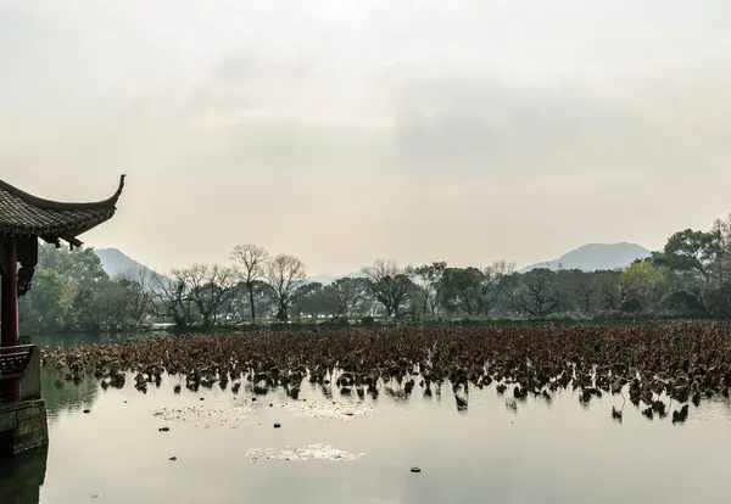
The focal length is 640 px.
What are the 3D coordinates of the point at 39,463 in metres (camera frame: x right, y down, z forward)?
(-6.99, 4.53, 13.79)

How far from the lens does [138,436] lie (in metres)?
16.9

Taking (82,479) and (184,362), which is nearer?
(82,479)

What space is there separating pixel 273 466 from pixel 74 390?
55.8ft

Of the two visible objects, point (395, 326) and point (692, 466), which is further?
point (395, 326)

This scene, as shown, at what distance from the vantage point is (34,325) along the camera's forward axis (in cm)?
7862

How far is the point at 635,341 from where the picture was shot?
3522cm

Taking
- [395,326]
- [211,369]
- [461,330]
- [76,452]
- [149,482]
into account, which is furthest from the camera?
[395,326]

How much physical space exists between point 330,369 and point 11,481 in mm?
17411

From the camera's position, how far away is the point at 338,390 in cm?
2422

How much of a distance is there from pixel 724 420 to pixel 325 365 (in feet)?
54.9

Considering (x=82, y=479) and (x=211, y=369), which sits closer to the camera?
(x=82, y=479)

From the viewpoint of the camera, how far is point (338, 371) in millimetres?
29109

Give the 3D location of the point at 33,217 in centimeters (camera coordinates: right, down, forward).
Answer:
(-751, -79, 1455)

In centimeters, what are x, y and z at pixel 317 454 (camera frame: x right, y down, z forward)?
(-108, 453, 1436)

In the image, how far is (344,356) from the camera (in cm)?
3181

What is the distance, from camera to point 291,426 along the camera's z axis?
17516 millimetres

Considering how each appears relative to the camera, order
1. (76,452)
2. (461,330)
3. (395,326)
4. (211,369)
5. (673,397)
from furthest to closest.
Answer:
(395,326), (461,330), (211,369), (673,397), (76,452)

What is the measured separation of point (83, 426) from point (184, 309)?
185 ft

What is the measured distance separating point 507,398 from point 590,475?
9.13 meters

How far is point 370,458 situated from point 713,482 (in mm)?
6804

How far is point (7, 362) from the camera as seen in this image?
45.2 ft

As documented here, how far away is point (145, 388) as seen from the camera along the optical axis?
26.3 metres
